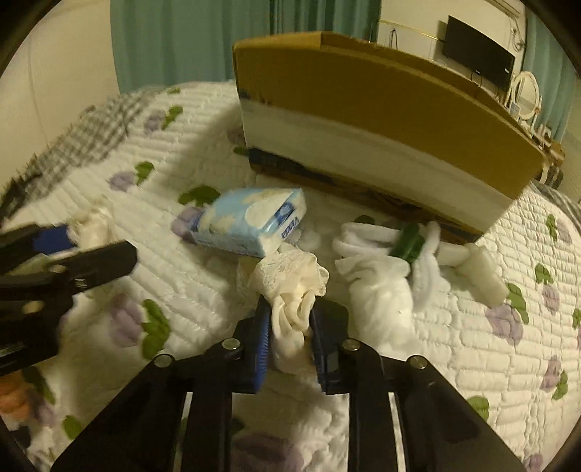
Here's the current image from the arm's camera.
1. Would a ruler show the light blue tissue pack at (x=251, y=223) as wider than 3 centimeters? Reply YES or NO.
YES
